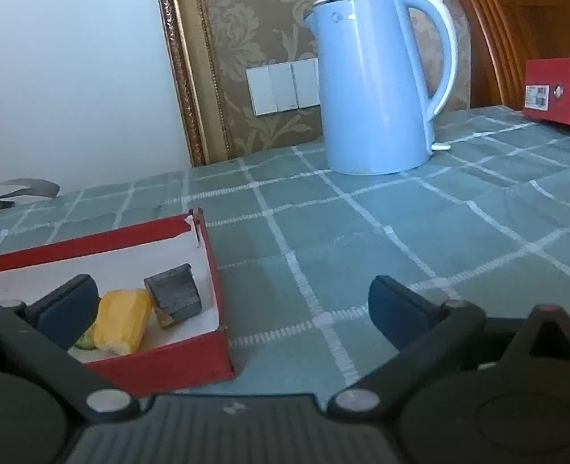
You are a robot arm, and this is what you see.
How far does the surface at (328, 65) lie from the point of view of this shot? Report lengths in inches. Roughly 20.2 inches.
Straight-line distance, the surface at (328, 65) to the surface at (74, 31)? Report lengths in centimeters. Straight line: 54.2 centimeters.
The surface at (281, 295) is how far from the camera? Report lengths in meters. Roughly 0.303 meters from the viewpoint.
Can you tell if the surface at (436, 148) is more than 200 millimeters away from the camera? yep
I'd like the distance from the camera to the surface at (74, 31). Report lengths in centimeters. The depth is 69.9 centimeters.
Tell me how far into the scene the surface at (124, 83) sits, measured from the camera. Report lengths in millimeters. The depth is 761 millimeters.
